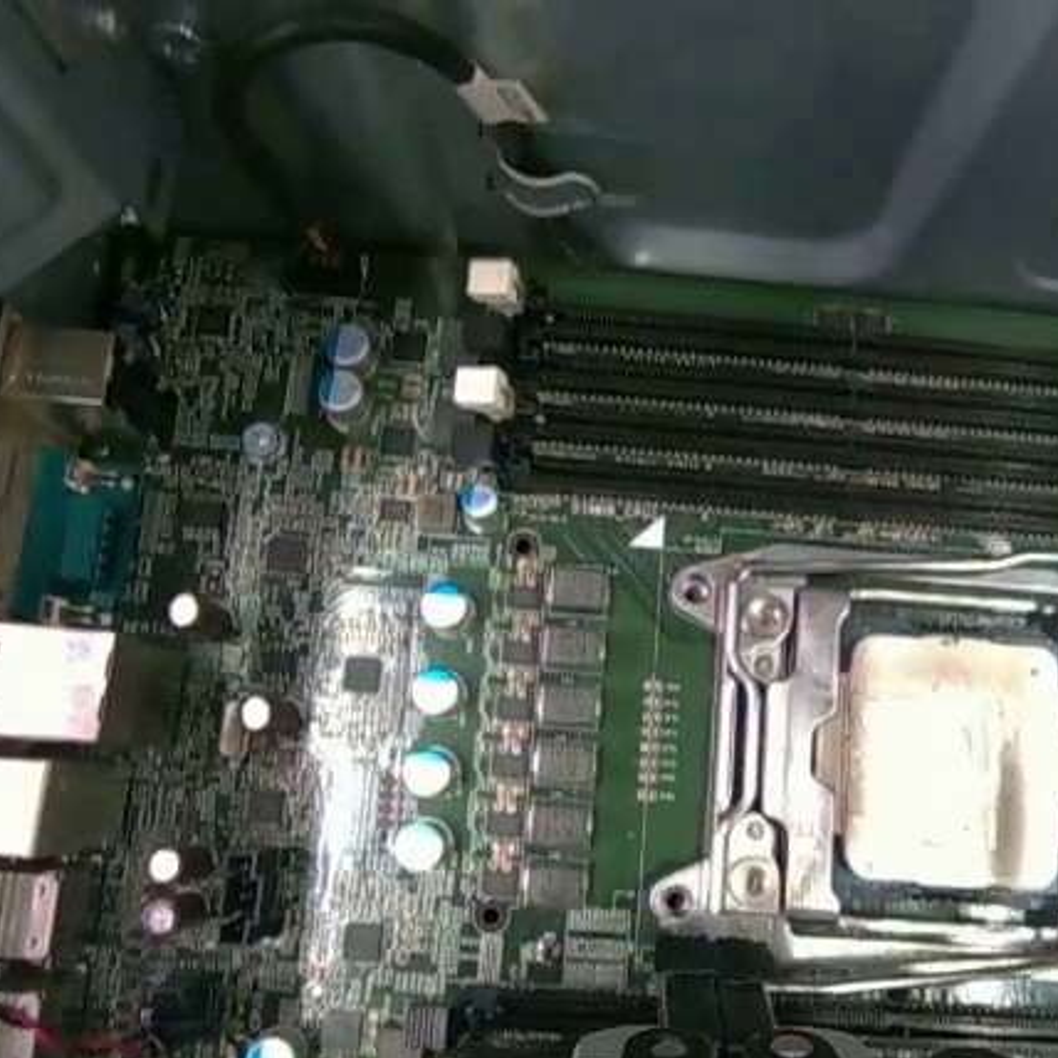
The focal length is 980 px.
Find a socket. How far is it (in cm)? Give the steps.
Location: (735, 742)
Endpoints: (930, 562), (930, 985)
Apparent size = 985 - 562 = 423 px
True size ≈ 7.7 cm
Depth = focal length * true size / apparent size = 980 * 7.7 / 423 = 17.8 cm
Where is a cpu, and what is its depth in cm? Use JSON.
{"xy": [955, 757], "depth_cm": 17.5}
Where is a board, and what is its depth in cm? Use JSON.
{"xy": [606, 668], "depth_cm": 18.2}
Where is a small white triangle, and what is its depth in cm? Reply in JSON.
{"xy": [646, 532], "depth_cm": 18.6}
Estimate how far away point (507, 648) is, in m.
0.180
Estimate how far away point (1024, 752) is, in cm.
17.6
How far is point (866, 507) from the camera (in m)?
0.189
